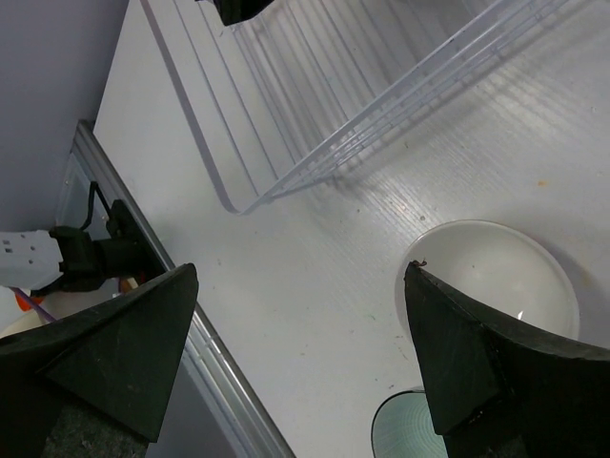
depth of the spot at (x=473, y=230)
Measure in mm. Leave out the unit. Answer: 255
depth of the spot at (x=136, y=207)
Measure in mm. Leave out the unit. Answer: 614
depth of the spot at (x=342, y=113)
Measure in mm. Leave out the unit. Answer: 358
